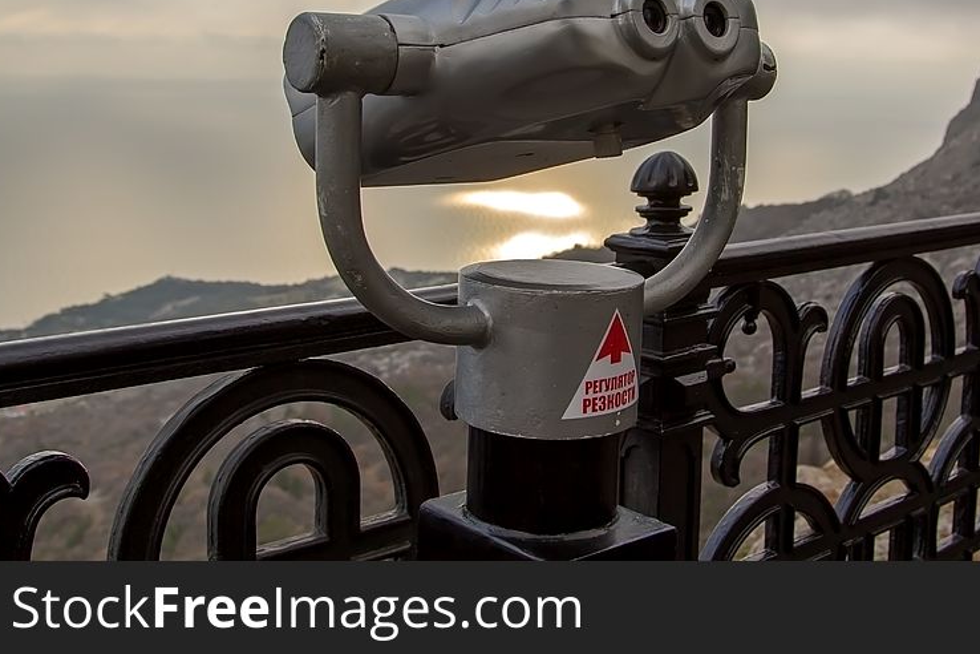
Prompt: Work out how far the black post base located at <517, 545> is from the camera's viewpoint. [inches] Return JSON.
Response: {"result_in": 71.0}

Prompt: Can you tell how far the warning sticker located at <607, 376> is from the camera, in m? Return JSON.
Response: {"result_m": 1.780}

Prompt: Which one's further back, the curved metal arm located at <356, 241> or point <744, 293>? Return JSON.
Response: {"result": "point <744, 293>"}

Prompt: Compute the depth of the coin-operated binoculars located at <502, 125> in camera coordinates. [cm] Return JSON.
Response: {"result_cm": 166.8}

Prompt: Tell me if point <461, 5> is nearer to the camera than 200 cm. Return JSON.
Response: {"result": true}

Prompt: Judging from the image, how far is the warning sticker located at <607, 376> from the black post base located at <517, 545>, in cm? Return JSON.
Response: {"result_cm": 21.1}

